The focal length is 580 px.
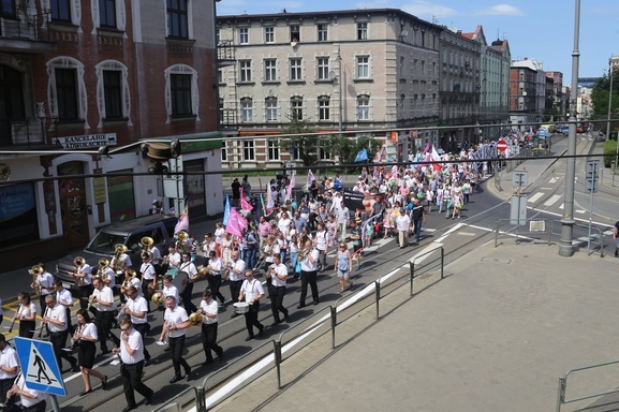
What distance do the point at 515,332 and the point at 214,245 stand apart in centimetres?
877

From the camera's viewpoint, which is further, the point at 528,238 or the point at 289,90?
the point at 289,90

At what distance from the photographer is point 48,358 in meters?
6.94

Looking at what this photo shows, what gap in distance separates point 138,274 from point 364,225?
854 cm

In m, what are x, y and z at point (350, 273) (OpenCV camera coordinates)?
(1.25, 2.05, 17.65)

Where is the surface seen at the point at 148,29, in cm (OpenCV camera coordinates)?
(-702, -771, 2525)

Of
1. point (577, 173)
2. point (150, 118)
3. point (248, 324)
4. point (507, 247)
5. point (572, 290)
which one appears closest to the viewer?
point (248, 324)

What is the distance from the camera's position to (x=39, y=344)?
6960 mm

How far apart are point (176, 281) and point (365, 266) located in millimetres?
6782

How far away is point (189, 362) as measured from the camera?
1171cm

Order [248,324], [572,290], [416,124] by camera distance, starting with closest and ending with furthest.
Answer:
[248,324], [572,290], [416,124]

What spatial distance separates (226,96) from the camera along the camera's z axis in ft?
174

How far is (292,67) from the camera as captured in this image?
169 feet

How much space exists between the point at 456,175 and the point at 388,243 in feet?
36.2

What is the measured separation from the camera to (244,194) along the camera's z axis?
27.6m

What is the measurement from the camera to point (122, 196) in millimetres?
24642

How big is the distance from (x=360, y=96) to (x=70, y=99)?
107ft

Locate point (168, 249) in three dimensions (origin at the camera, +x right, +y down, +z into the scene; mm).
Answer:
(-4178, 1290, 17274)

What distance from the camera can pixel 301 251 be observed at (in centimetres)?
1591

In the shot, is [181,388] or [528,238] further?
[528,238]

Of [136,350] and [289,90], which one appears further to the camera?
[289,90]

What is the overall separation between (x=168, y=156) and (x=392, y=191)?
20.6 m

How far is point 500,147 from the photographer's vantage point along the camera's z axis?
37871 mm
